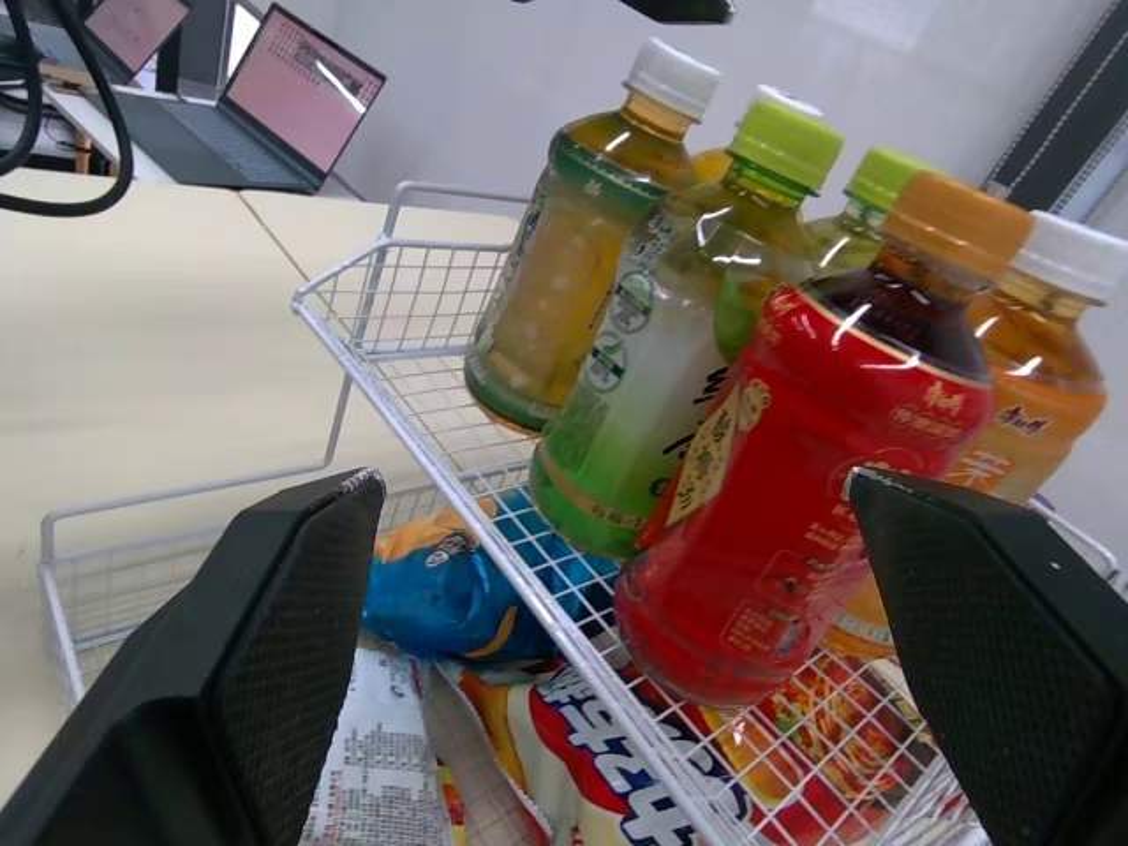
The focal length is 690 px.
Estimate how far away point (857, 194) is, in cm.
25.8
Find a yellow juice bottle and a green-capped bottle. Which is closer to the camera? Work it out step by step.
Yellow juice bottle: at (617, 163), depth ≈ 25.7 cm
Green-capped bottle: at (718, 245), depth ≈ 21.7 cm
Compare the depths: 21.7 < 25.7
Answer: green-capped bottle
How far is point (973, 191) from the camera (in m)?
0.163
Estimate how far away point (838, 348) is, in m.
0.169
